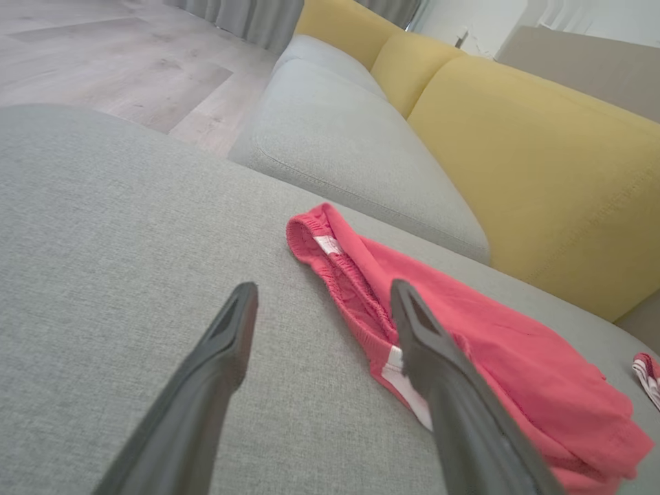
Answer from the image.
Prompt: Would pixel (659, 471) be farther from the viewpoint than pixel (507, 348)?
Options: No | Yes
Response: Yes

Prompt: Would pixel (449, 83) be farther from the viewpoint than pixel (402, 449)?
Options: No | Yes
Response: Yes

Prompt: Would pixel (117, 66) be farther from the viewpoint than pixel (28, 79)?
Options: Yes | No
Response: Yes

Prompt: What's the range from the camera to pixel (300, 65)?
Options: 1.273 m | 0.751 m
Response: 1.273 m

